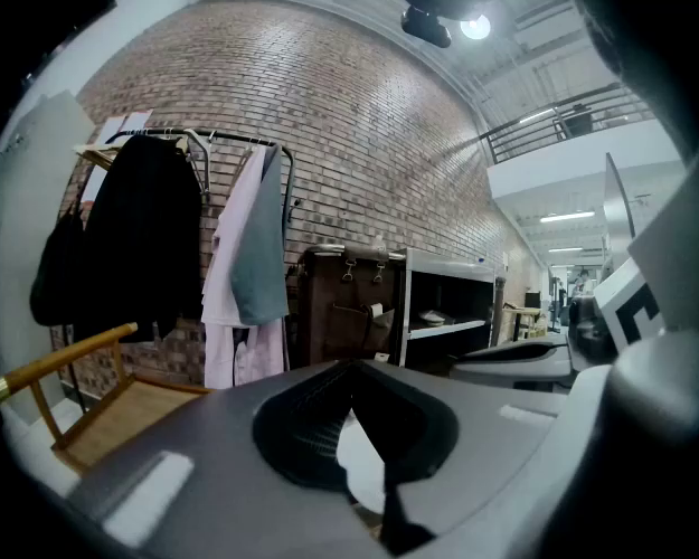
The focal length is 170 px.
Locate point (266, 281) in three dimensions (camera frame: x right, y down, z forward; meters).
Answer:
(-0.191, 0.004, 0.367)

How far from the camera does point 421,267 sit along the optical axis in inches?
22.86

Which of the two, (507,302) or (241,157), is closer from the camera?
(241,157)

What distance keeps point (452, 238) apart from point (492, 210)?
63.89 inches

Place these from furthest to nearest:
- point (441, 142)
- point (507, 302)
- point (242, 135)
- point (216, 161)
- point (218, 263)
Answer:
1. point (507, 302)
2. point (441, 142)
3. point (216, 161)
4. point (242, 135)
5. point (218, 263)

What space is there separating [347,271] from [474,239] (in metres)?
2.002

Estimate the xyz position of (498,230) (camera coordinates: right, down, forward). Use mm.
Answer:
(2470, -810, 2205)

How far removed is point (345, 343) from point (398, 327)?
202 millimetres

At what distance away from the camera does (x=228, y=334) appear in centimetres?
43.0

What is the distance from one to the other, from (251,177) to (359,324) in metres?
0.499

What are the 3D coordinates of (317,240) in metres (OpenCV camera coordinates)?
(-0.176, -0.209, 0.891)

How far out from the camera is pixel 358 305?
525 mm

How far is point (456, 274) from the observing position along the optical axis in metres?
0.673

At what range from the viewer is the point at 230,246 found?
0.332 metres

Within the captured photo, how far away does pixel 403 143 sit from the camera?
1.211 m

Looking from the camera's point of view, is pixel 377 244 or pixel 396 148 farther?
pixel 396 148

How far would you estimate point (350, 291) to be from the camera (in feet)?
1.686

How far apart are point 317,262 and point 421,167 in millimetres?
1463

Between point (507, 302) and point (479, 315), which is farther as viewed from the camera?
point (507, 302)

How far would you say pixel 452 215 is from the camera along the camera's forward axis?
1500 millimetres

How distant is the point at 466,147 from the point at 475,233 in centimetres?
147.8

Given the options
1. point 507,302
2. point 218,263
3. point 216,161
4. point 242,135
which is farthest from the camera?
point 507,302

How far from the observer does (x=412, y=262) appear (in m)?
0.565
